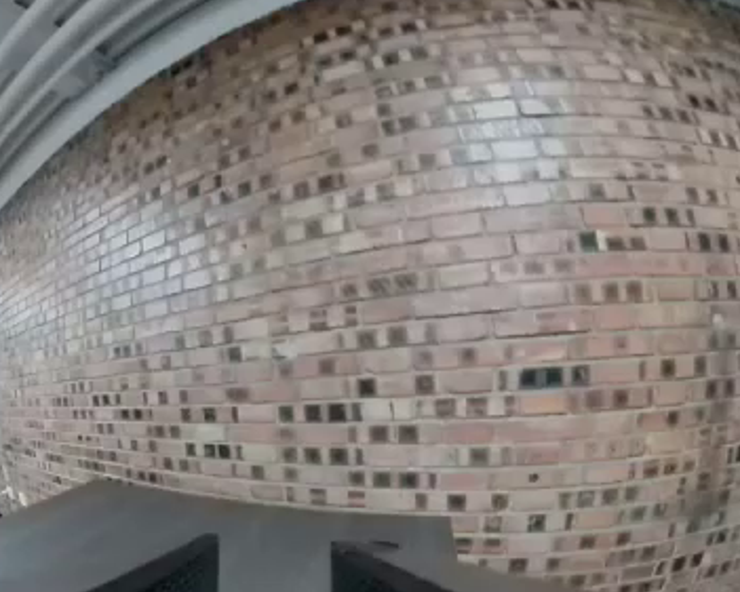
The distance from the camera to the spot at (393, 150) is 85.0 centimeters.
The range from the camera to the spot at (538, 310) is 74.7 centimeters.
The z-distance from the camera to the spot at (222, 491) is 78.0 centimeters.
